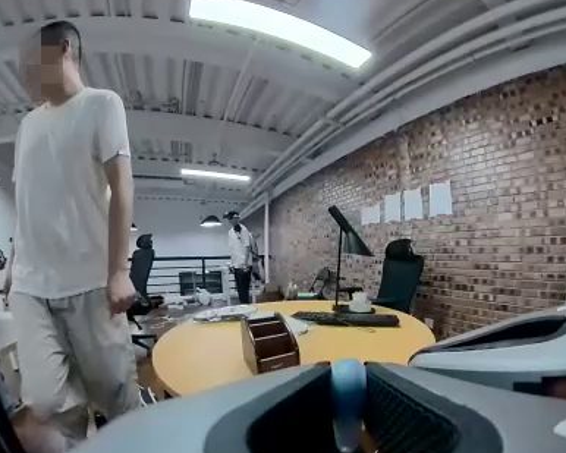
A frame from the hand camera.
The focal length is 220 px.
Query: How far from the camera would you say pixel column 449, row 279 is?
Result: ~58.1 in
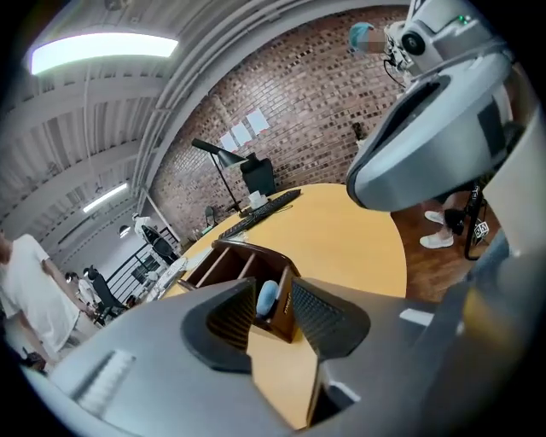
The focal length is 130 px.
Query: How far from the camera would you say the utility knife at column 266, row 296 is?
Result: ~5.6 in
